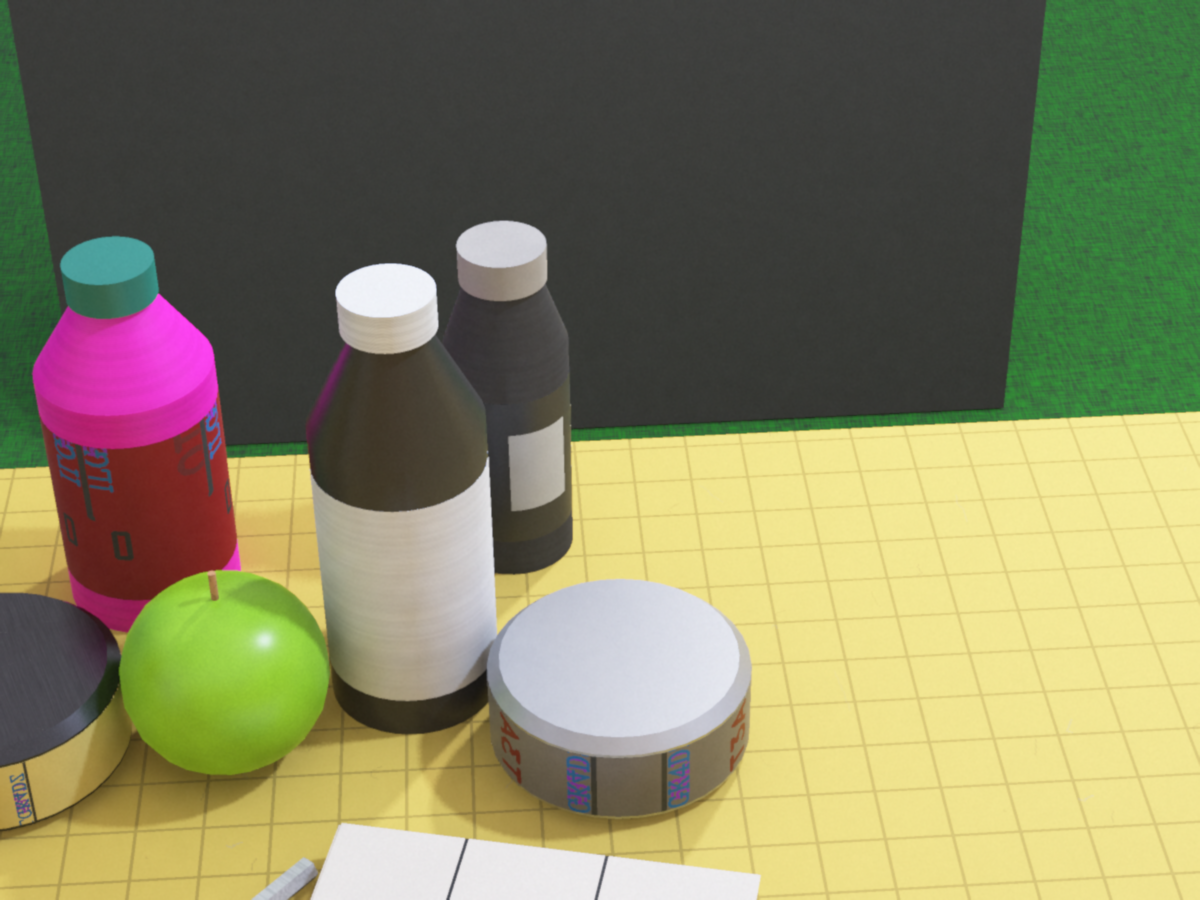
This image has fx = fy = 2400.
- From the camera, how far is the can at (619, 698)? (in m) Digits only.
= 0.75
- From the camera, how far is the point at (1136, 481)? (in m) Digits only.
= 0.90
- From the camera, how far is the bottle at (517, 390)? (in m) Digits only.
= 0.81
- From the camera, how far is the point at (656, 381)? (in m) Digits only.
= 2.24
